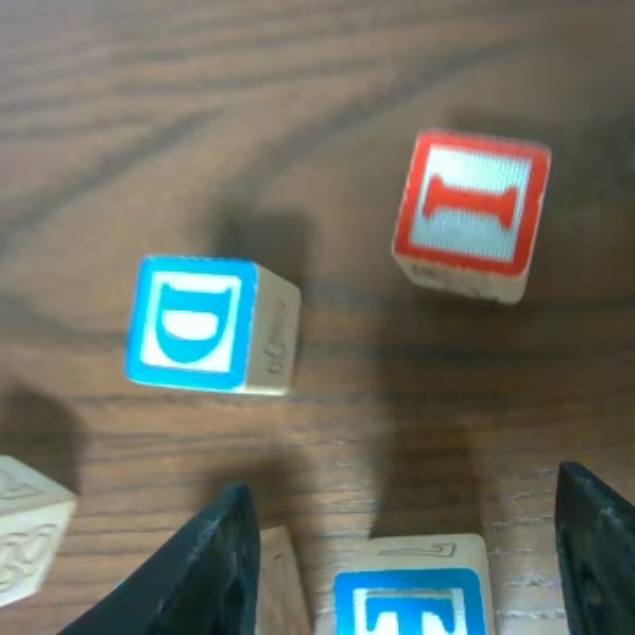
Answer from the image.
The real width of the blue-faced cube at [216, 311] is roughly 4.0 cm.
